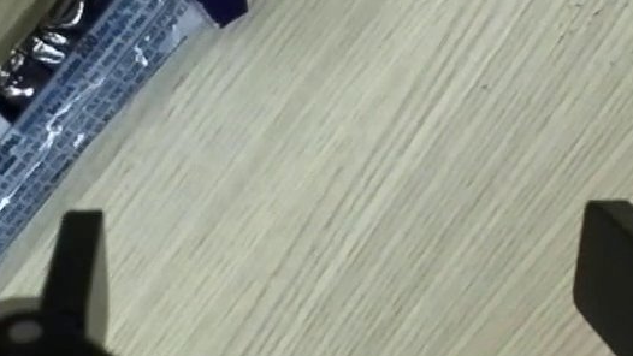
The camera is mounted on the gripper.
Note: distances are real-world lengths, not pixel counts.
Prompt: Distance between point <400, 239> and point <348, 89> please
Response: 5.8 cm

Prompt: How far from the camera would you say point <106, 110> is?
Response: 25.0 cm

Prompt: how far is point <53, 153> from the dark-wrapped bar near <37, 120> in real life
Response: 1.1 cm

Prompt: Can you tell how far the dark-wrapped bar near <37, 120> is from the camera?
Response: 24.7 cm

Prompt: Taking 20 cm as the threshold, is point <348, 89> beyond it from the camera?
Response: yes

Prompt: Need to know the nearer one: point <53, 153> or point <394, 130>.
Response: point <53, 153>

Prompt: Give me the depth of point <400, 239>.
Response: 31.2 cm

